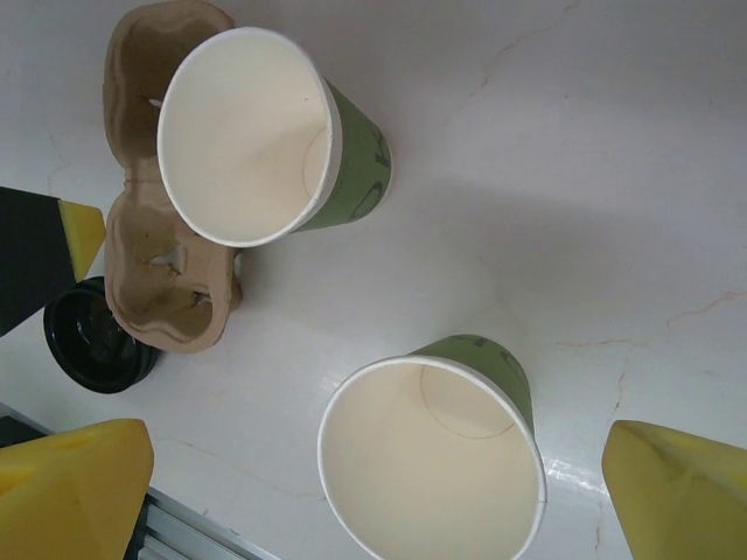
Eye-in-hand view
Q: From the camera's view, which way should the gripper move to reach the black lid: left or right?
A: left
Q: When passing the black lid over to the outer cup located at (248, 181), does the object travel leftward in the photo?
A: no
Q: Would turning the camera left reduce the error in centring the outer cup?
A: yes
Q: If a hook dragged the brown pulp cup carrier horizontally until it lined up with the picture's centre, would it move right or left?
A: right
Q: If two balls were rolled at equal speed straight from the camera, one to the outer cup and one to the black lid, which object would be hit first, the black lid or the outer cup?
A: the outer cup
